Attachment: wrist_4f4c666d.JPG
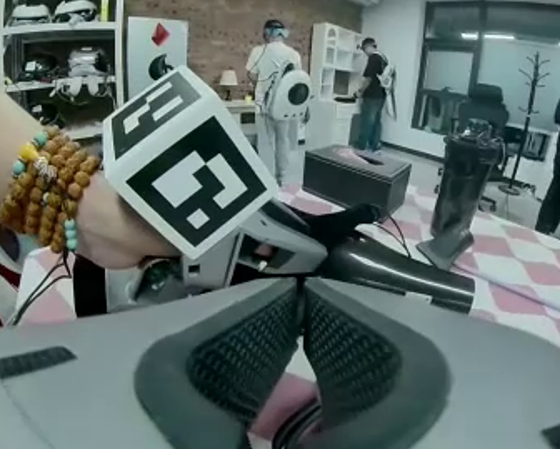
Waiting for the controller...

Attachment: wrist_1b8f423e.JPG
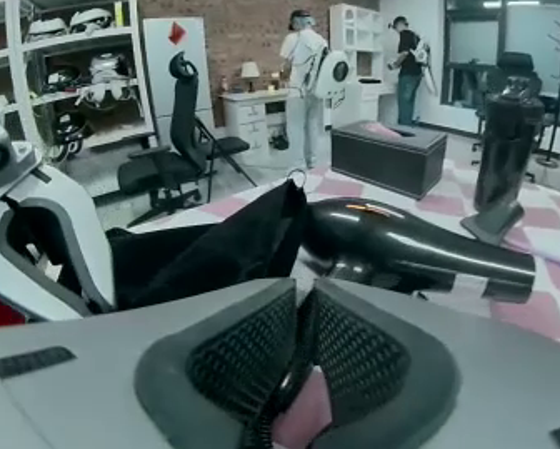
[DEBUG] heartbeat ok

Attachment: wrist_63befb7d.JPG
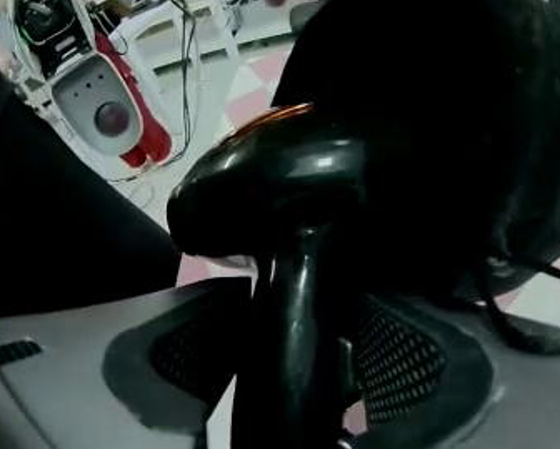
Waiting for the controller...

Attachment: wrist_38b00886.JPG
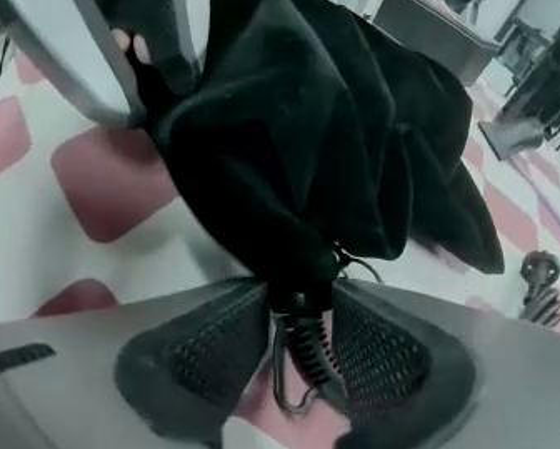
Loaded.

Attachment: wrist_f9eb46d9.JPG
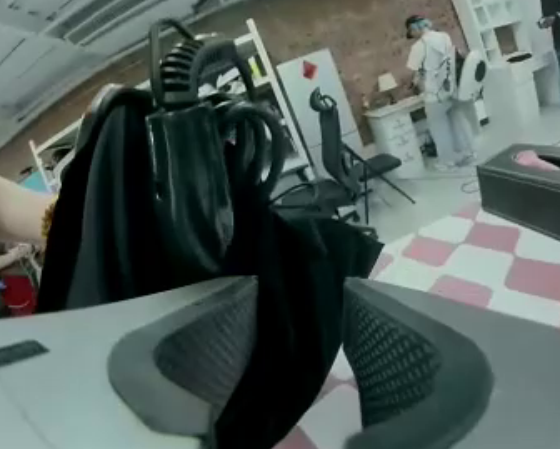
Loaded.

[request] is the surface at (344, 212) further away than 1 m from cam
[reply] Yes.
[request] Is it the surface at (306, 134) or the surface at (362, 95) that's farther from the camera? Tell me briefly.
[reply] That's the surface at (362, 95).
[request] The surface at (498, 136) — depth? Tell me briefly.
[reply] It's about 2.23 m away.
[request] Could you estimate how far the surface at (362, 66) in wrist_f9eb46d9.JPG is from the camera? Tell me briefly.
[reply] Roughly 2.54 m from the viewpoint.
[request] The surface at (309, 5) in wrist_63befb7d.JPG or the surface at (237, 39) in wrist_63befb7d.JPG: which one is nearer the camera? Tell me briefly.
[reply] The surface at (309, 5) in wrist_63befb7d.JPG, I think.
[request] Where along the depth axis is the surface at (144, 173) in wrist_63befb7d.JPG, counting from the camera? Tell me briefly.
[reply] The surface at (144, 173) in wrist_63befb7d.JPG sits about 1.64 m away.
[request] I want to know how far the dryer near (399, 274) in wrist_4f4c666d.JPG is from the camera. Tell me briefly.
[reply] Somewhere near 0.24 m.
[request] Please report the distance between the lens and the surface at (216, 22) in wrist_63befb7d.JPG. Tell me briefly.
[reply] That's 1.80 m.
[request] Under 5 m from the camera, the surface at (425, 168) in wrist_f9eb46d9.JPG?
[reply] Yes.
